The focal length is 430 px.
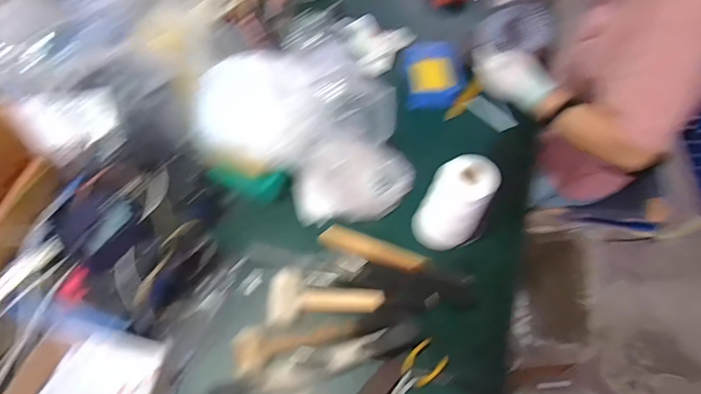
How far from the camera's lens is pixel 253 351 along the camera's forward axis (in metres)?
0.638

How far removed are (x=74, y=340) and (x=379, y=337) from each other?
1.472ft

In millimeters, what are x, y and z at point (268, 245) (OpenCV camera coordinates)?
(-149, 87, 780)

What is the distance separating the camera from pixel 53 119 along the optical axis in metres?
0.599

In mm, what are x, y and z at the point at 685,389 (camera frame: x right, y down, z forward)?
(1094, 627, 1403)

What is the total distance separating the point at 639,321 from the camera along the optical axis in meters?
1.660

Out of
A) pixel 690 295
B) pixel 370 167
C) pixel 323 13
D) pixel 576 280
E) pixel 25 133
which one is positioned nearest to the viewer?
pixel 25 133

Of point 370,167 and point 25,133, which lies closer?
point 25,133

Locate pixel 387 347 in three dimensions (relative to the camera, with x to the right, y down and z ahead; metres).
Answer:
(0.057, 0.229, 0.655)

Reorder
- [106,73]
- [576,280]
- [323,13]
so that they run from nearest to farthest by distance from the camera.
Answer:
[106,73] < [323,13] < [576,280]

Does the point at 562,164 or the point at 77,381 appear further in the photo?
the point at 562,164

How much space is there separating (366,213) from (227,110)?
0.300 metres

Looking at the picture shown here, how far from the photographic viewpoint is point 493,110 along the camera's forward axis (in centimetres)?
95.0

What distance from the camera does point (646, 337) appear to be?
1638 millimetres

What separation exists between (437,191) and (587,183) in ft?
2.136

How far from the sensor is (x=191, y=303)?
70.8 centimetres

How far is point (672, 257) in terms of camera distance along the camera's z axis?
170.4cm

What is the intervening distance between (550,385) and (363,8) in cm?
128.8

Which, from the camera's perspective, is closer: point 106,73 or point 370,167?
point 106,73

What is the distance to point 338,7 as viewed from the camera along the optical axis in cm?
114.6

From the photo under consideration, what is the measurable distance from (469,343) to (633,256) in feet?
4.479

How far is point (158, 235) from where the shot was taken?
2.100ft

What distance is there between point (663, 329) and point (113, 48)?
6.542ft
